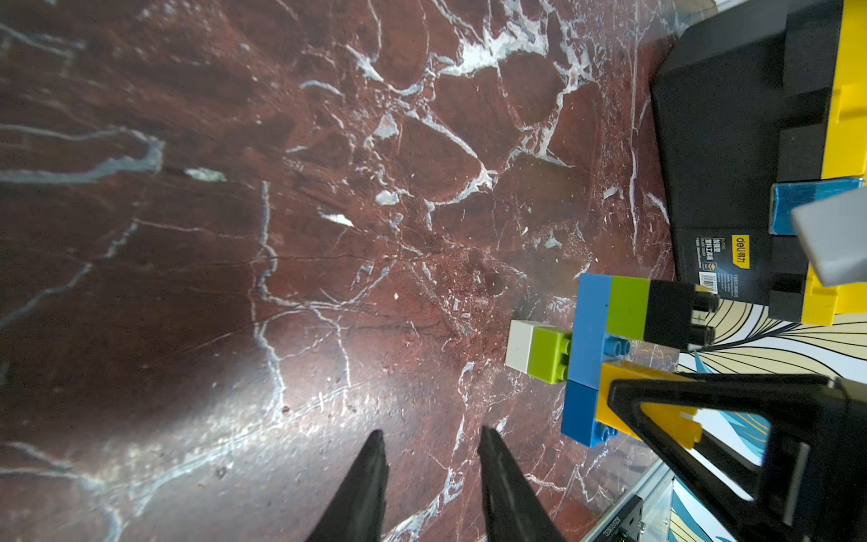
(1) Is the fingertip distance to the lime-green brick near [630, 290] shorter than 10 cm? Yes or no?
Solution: No.
